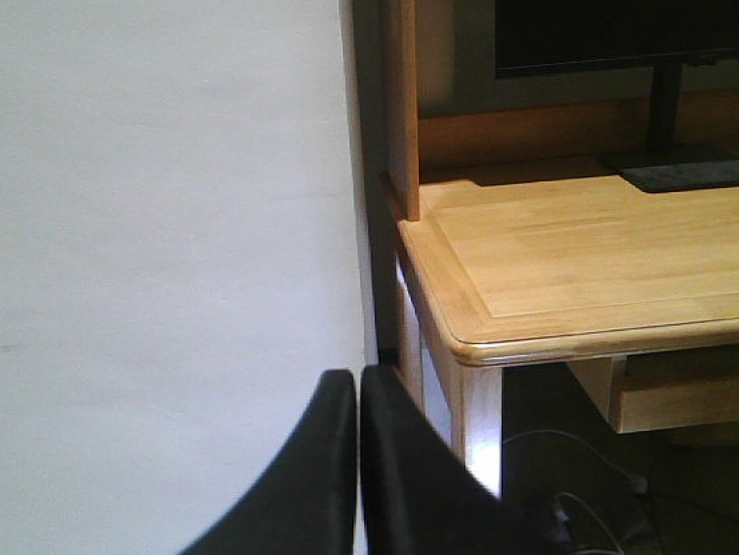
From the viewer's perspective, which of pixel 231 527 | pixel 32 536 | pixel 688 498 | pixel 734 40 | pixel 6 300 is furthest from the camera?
pixel 688 498

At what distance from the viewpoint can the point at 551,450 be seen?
1.500 metres

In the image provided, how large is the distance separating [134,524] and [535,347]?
2.260ft

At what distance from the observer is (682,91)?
1.018 m

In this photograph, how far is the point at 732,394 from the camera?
593 mm

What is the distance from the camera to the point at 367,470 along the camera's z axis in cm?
10.2

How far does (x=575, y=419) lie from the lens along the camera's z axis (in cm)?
155.0

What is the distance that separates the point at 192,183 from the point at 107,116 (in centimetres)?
11.4

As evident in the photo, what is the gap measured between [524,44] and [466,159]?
0.711 feet

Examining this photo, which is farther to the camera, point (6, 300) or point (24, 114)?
point (6, 300)

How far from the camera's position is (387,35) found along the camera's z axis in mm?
829

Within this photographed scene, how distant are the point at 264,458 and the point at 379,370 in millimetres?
859

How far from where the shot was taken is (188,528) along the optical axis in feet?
3.180

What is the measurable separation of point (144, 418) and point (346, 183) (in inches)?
16.29

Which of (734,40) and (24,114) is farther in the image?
(734,40)

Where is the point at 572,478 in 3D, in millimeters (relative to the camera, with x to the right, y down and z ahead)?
(425, 419, 1428)

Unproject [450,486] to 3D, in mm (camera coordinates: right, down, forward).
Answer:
(10, 25, 81)

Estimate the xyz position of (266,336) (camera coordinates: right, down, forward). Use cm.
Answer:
(-13.2, 7.6, 85.0)

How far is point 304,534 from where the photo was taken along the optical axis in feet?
0.230

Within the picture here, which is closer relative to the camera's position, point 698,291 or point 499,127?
point 698,291

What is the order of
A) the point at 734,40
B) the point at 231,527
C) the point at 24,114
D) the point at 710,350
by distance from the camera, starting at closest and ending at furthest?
the point at 231,527 → the point at 710,350 → the point at 24,114 → the point at 734,40

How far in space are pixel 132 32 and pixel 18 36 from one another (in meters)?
0.115

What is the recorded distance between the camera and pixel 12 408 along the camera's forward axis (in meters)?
0.854
